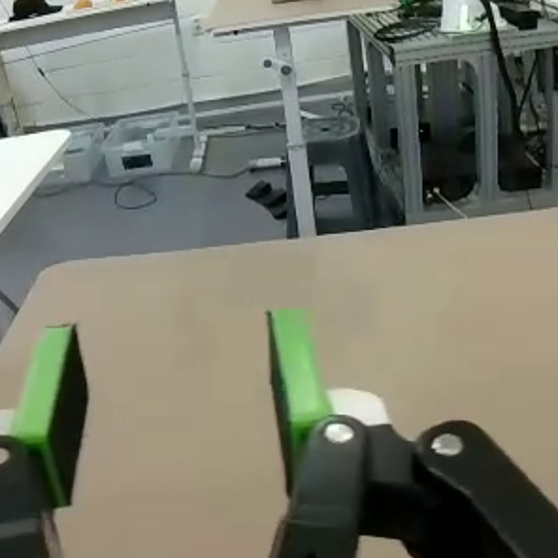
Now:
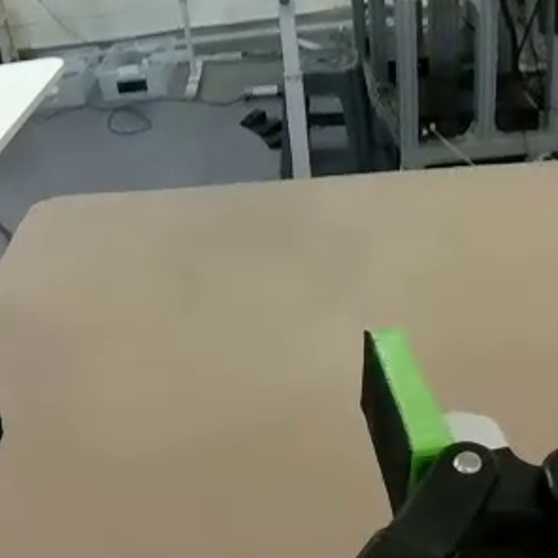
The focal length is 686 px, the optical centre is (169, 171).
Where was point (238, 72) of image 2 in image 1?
[242, 145]
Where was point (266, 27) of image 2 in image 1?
[268, 99]
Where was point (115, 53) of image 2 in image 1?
[120, 129]
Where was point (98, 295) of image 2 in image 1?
[109, 350]
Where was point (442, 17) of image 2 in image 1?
[441, 82]
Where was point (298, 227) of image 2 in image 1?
[305, 280]
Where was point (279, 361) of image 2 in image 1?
hidden
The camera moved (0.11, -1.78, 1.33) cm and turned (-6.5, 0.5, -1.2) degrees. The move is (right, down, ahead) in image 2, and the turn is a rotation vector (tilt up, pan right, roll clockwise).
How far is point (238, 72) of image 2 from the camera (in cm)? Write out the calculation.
Match in image 1: (242, 145)
Lens distortion: small
With the camera's turn undone = (242, 145) rotated by (6.5, -0.5, 1.2) degrees = (238, 68)
Disparity in y = 68 - 72 = -4 px, too small to triangulate
Depth ≈ 365.1 cm
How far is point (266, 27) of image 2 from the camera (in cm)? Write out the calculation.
Match in image 1: (268, 99)
Lens distortion: small
With the camera's turn undone = (268, 99) rotated by (6.5, -0.5, 1.2) degrees = (266, 21)
Disparity in y = 21 - 27 = -6 px, too small to triangulate
Depth ≈ 383.9 cm
